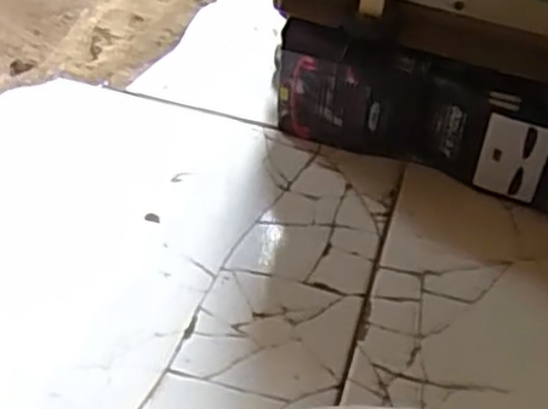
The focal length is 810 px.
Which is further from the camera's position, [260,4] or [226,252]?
[260,4]

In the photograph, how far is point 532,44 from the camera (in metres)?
0.633

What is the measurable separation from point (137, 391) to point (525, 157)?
0.358 m

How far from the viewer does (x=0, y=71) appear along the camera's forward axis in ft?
3.013

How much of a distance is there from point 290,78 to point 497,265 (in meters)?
0.235

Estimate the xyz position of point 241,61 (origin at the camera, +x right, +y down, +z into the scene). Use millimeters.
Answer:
(-33, -148, 817)

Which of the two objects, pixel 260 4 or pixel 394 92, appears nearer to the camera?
pixel 394 92

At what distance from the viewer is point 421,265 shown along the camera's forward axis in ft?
2.192

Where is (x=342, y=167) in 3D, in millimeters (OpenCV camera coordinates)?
(62, -34, 732)

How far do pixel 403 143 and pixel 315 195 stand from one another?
0.297 ft

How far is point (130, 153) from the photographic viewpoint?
744 millimetres

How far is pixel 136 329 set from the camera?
63.7 cm

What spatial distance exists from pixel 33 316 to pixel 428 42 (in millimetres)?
388

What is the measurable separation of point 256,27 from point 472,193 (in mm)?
303

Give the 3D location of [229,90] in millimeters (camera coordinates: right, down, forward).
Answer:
(-44, -114, 789)

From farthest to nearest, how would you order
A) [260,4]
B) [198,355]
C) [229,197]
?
1. [260,4]
2. [229,197]
3. [198,355]

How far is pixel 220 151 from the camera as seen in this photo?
2.428 ft

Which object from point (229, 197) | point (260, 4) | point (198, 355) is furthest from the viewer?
point (260, 4)

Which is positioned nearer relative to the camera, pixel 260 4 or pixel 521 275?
pixel 521 275

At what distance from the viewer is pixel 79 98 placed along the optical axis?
0.787 metres

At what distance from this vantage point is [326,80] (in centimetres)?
67.9

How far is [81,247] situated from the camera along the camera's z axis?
68.9cm

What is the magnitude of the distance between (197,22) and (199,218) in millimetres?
266
